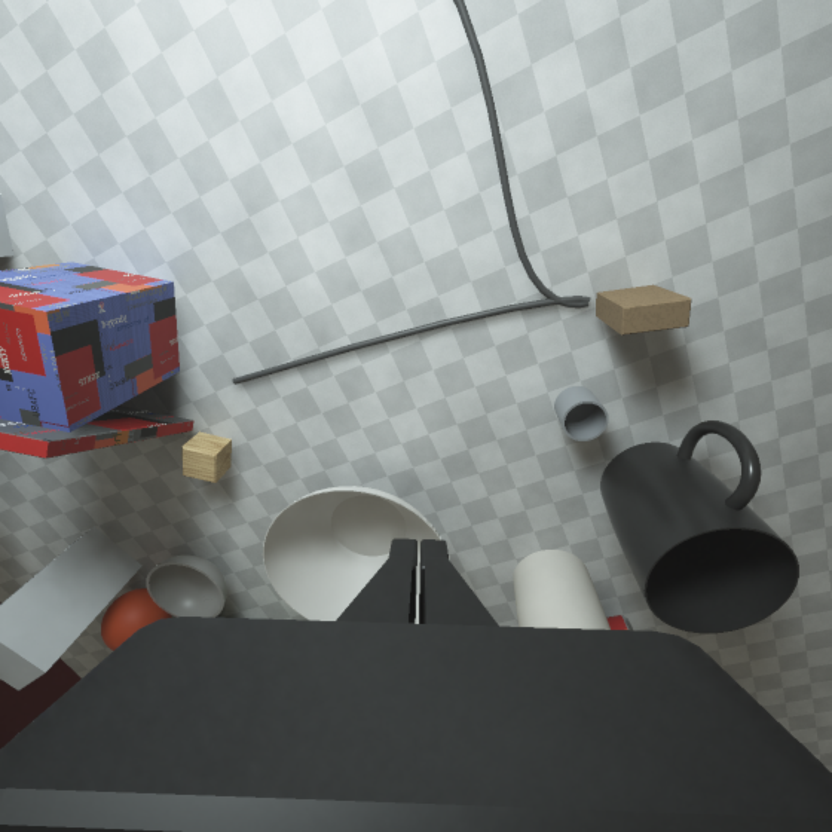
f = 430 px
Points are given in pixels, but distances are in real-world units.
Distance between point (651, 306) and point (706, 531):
14.3 centimetres
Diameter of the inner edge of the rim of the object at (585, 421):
3.1 centimetres
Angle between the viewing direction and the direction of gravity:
25°
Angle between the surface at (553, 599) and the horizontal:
89°
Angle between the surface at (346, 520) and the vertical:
90°
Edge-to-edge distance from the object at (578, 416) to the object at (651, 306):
5.8 centimetres
